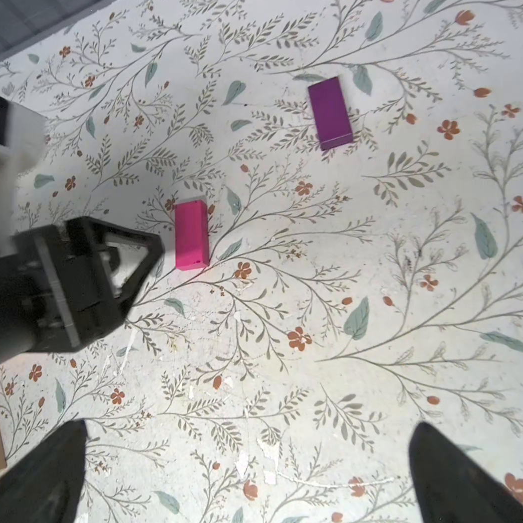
Q1. Would you say the pink block at (193, 257) is less than 10 cm from the gripper's fingertips? Return JSON.
A1. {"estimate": false}

Q2. Is the purple block at (332, 122) on the left or right of the gripper as seen in the photo? Return JSON.
A2. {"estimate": "right"}

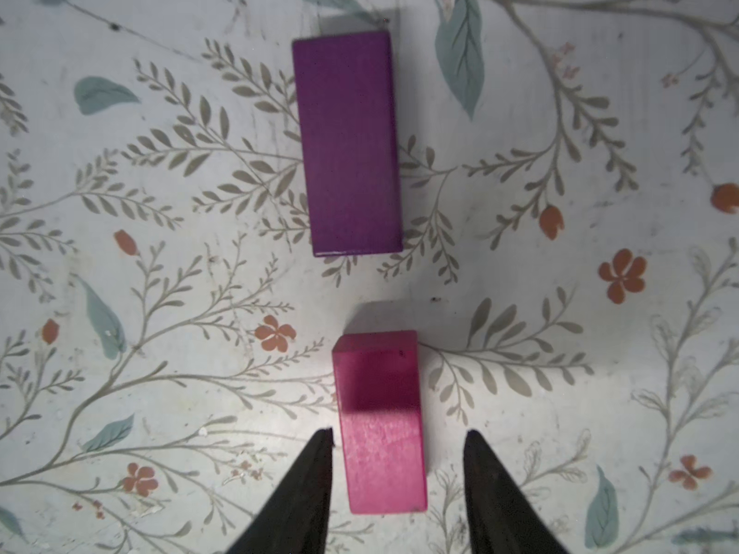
Q3. Would you say the pink block at (375, 358) is less than 6 cm from the gripper's fingertips? Return JSON.
A3. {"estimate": true}

Q4. Is the purple block at (341, 66) on the left or right of the gripper as seen in the photo? Return JSON.
A4. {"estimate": "left"}

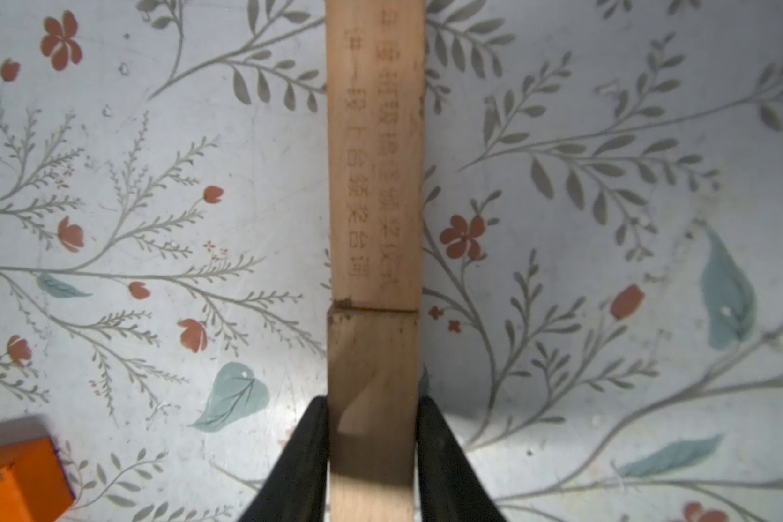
Q5. Would you say the tan plank at (376, 13) is less than 5 cm from the gripper's fingertips? Return JSON.
A5. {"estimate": false}

Q6. Is the orange block at (7, 483) on the left or right of the gripper as seen in the photo? Return JSON.
A6. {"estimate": "left"}

